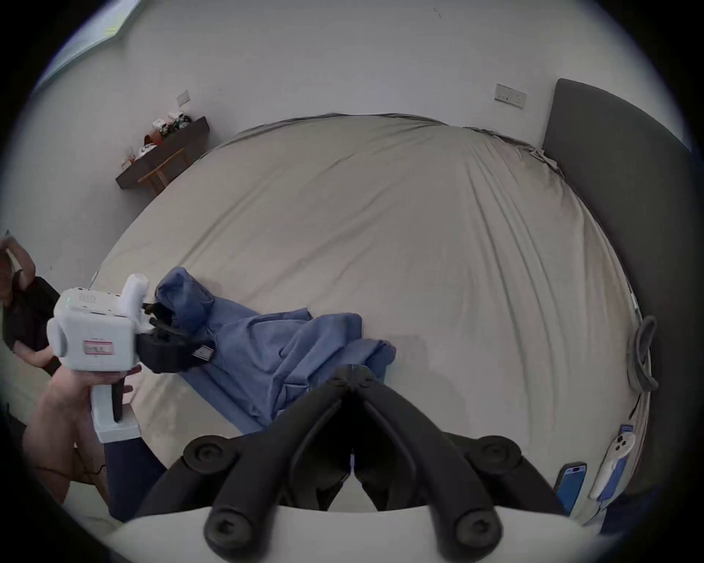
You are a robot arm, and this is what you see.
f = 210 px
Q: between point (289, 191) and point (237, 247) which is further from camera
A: Point (289, 191) lies farther out.
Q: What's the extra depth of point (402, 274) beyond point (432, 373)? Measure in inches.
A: Roughly 3 inches.
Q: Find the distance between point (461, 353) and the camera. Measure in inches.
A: 9 inches, roughly.
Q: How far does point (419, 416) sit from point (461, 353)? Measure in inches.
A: Just about 8 inches.
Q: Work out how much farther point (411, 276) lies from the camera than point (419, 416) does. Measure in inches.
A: About 9 inches.
